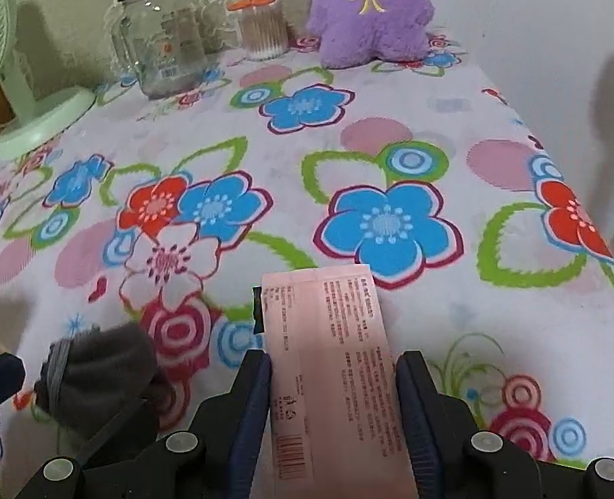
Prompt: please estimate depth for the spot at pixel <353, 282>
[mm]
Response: Approximately 142 millimeters.

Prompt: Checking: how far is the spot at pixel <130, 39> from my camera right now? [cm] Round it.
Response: 40 centimeters, roughly.

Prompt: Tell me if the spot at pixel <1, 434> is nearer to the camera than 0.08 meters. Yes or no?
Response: No

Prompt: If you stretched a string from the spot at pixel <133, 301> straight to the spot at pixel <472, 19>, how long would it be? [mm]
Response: It comes to 556 millimeters.

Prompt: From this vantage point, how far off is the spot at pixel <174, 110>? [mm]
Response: 413 millimeters or so.

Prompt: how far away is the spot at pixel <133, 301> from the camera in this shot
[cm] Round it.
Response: 22 centimeters or so.

